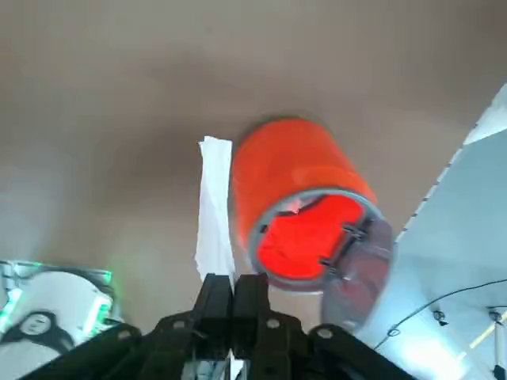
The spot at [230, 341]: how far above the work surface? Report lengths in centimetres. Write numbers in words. forty centimetres
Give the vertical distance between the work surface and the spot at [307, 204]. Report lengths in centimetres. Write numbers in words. two centimetres
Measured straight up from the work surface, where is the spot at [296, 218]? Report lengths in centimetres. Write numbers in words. four centimetres
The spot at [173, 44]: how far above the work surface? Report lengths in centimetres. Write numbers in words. zero centimetres
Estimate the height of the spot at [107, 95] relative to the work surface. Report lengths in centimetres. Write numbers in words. zero centimetres
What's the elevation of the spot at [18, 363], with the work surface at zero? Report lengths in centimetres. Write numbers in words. seventeen centimetres
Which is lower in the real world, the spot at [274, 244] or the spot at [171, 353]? the spot at [274, 244]
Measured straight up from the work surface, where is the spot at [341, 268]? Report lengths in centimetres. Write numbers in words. twenty-one centimetres
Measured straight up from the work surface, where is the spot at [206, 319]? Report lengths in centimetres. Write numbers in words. forty centimetres
